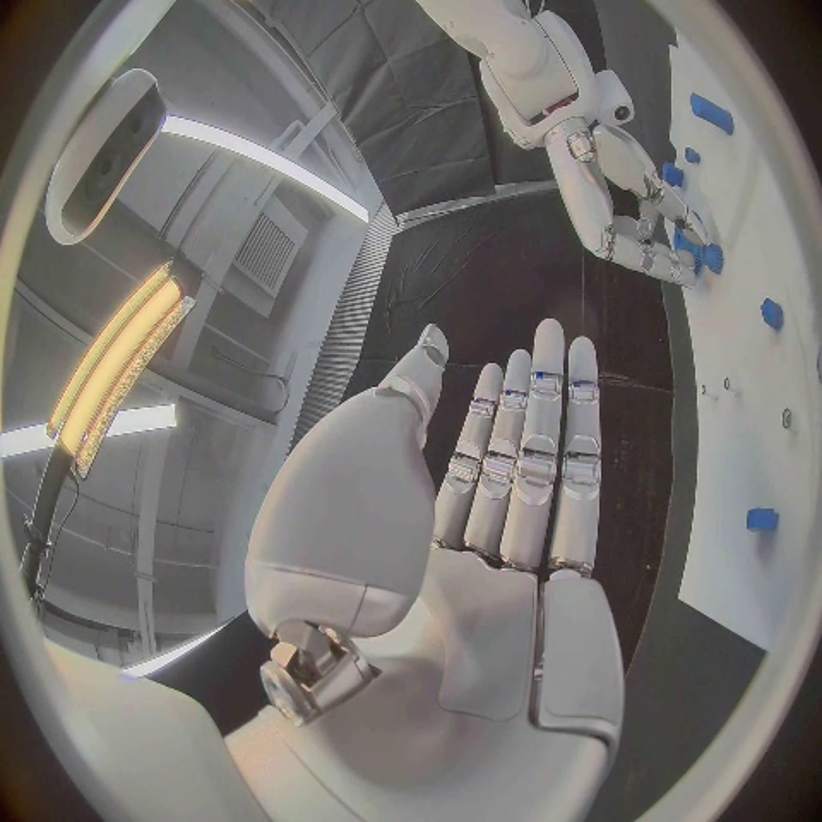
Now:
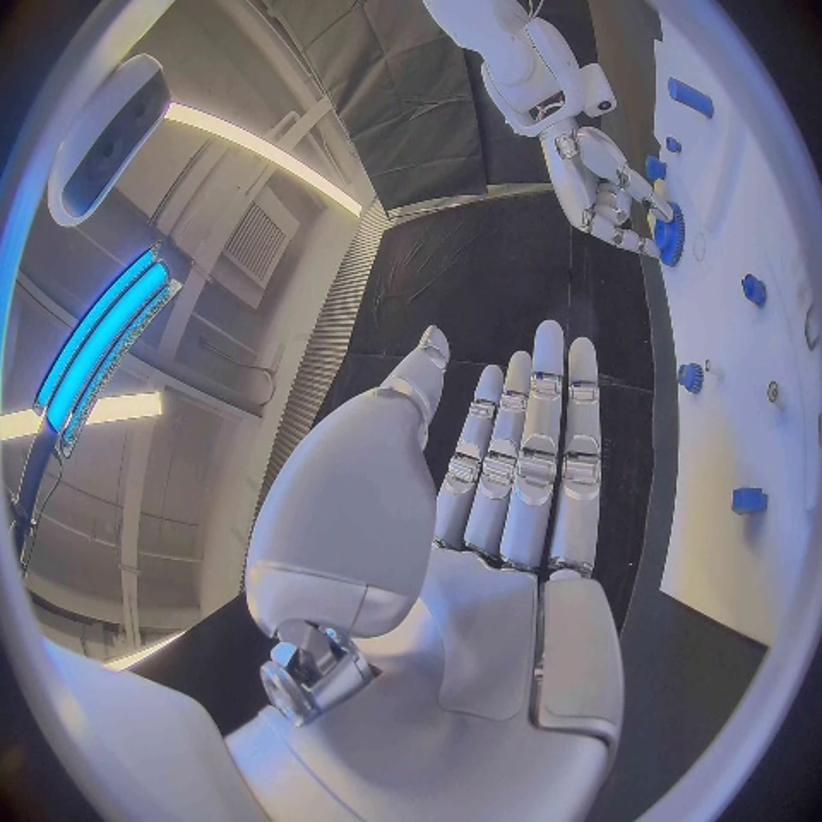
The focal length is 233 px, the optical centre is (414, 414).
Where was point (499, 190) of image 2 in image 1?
[507, 190]
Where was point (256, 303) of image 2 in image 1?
[267, 313]
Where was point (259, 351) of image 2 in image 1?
[272, 360]
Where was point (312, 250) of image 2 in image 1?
[322, 258]
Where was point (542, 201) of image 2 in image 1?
[550, 200]
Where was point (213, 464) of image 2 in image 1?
[228, 472]
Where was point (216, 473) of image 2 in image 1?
[231, 481]
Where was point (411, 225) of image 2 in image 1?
[421, 228]
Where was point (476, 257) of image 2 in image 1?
[487, 260]
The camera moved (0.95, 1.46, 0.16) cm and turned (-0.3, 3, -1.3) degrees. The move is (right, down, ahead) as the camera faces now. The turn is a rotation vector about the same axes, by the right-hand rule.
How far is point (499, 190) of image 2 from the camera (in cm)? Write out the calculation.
Same point in image 1: (507, 190)
Lens distortion: too large to triangulate
Depth by eye ≈ 98.2 cm
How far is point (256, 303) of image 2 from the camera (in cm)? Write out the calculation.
Same point in image 1: (267, 313)
Lens distortion: too large to triangulate
Depth by eye ≈ 164.6 cm
